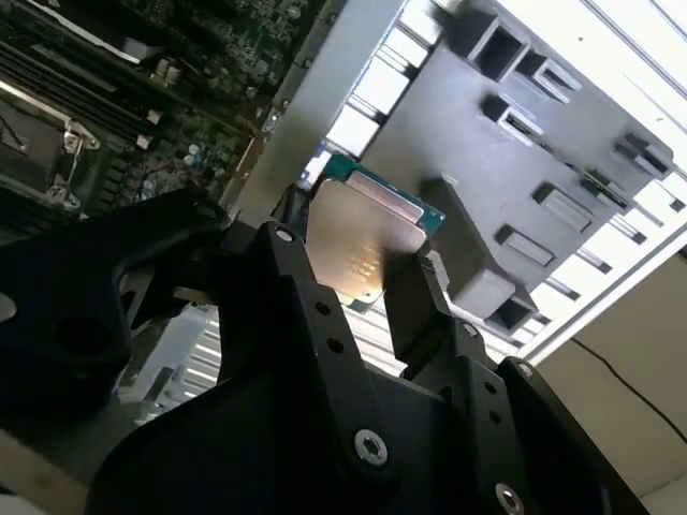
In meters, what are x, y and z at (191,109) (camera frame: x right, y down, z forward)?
(-0.106, -0.103, 0.297)

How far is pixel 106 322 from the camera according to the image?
0.212 feet

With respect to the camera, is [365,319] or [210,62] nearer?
[210,62]

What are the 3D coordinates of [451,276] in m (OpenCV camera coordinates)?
(0.066, 0.012, 0.260)

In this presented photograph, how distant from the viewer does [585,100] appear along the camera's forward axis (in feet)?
1.041

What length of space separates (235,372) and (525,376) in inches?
2.84

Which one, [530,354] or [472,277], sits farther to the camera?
[530,354]

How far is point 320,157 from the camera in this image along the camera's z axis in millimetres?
343

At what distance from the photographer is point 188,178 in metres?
0.323

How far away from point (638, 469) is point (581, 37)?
103.37 inches

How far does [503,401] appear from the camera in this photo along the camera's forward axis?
9.0 centimetres

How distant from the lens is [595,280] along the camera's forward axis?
42.1 cm

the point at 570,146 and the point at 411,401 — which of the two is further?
the point at 570,146

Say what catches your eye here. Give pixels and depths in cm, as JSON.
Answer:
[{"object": "fixture plate", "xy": [514, 161], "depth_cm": 34.4}, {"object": "cpu", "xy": [359, 240], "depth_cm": 14.5}]

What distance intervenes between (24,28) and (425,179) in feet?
0.964

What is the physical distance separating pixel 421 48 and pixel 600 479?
291mm

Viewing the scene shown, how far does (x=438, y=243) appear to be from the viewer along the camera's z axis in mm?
296

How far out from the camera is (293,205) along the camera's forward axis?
0.439ft
